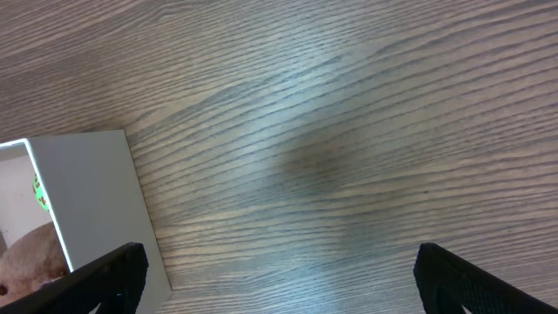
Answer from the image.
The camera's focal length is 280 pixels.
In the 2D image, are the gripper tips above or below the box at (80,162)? The gripper tips appear below the box at (80,162) in the 2D image.
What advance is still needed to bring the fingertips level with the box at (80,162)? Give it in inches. 5.1 inches.
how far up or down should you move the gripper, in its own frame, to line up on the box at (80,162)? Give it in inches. The gripper should go 1.1 inches down.
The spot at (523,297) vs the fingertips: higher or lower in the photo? In the photo, the spot at (523,297) appears lower than the fingertips.
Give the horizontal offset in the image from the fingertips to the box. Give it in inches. About 6.2 inches left.
